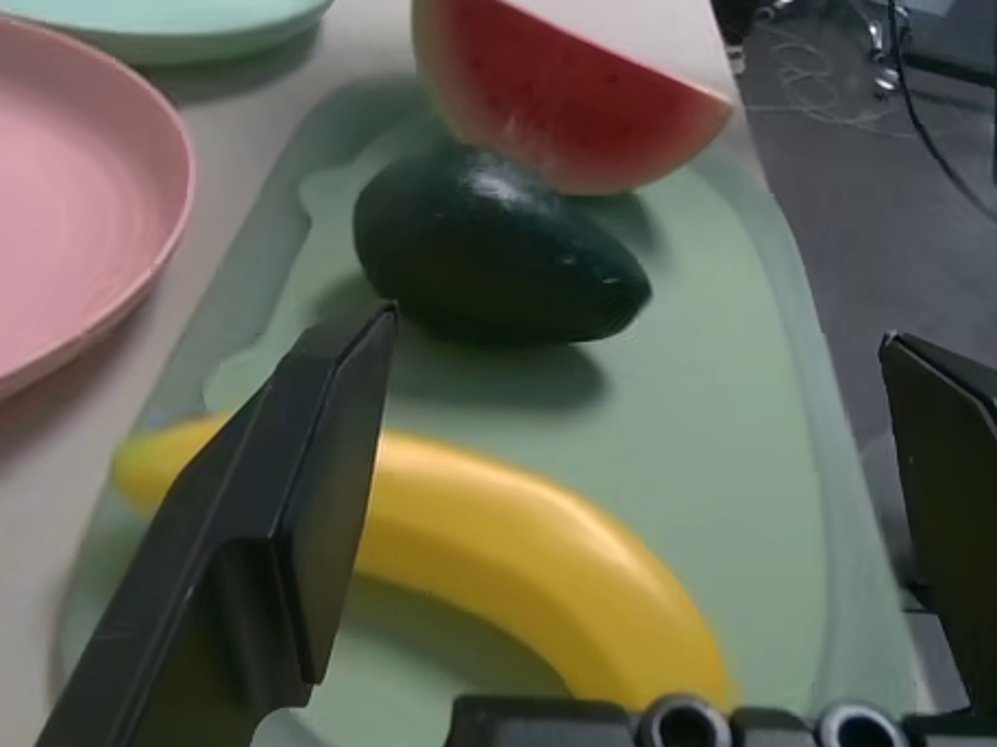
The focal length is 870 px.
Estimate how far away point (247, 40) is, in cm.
35.3
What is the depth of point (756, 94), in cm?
249.7
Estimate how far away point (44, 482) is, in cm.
21.5
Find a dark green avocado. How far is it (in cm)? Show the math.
Position in the image: (484, 255)
Opposite edges: (380, 175), (592, 339)
Size in pixels = √((592 − 380)² + (339 − 175)²) = 268 px
Physical size ≈ 8.1 cm
Distance from the camera = focal length × physical size / size in pixels = 870 × 8.1 / 268 = 26.3 cm
